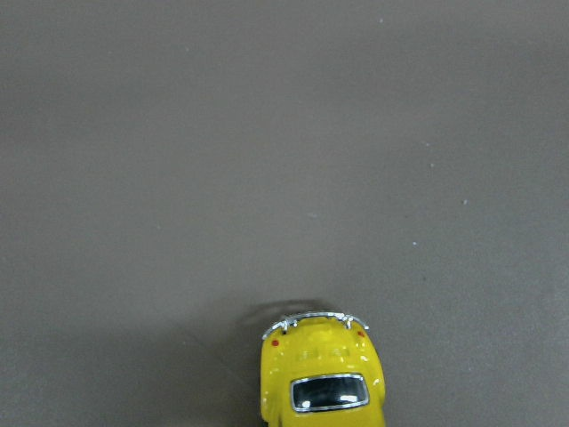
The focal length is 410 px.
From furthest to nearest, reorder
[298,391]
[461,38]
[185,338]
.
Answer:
1. [461,38]
2. [185,338]
3. [298,391]

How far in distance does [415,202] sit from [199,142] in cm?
9.9

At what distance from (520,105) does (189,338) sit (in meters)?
0.183

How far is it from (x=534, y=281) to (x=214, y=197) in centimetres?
14.9

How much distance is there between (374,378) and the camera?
15.1cm

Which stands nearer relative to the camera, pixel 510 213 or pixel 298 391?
pixel 298 391

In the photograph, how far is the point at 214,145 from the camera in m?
0.179

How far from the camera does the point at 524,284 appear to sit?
0.185m

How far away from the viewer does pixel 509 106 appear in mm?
192

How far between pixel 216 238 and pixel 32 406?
0.324ft

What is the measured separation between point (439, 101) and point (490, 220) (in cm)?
5.9

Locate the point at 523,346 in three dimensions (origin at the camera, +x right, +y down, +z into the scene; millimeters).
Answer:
(106, 60, 182)

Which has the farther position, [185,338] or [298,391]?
[185,338]

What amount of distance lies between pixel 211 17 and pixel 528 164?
6.31 inches

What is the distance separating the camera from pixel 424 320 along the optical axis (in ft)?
0.589

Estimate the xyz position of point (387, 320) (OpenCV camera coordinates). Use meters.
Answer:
(0.045, 0.047, 0.178)

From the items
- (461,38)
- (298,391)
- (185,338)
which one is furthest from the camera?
(461,38)

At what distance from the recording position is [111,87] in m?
0.178

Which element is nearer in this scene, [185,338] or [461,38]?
[185,338]

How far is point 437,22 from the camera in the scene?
19.3cm

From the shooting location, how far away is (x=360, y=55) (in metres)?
0.188

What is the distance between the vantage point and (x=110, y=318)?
16.9 centimetres

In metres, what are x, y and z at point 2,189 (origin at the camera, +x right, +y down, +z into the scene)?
(-0.118, -0.010, 0.170)
